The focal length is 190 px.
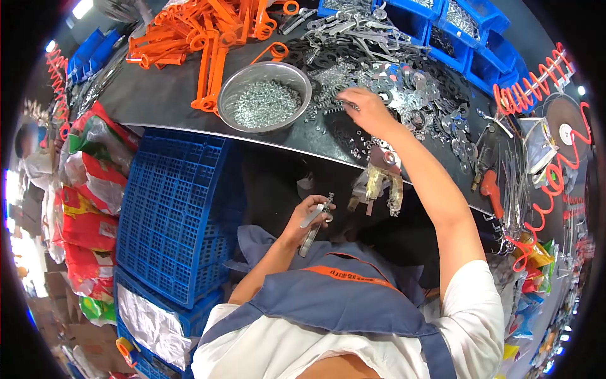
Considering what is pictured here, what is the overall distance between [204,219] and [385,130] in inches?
21.20

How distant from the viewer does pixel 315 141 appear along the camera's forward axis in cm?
39.8

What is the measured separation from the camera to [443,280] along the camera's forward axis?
0.812ft

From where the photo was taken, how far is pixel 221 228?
2.264 feet

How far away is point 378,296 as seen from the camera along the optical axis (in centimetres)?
26.1

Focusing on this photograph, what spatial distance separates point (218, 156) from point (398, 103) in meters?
0.55

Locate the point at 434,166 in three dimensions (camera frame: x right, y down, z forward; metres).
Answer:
(0.232, -0.054, 0.292)

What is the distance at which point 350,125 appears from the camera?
0.41 m

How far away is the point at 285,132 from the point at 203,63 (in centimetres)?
32.3

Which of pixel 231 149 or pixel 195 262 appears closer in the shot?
pixel 195 262

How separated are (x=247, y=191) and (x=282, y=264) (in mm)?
205

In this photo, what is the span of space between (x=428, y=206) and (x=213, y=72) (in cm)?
56.7

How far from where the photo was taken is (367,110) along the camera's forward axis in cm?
30.8

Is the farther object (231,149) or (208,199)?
(231,149)

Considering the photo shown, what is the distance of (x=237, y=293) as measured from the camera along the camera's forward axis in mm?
388

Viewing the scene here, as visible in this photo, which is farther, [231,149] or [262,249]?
[231,149]

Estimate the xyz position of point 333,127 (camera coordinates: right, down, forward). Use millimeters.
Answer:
(62, -153, 404)

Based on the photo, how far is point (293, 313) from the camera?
0.781 feet

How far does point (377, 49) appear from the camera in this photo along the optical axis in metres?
0.47

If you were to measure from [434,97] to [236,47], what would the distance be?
1.993 feet

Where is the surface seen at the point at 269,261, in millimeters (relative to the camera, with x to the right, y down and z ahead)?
(-78, 142, 406)
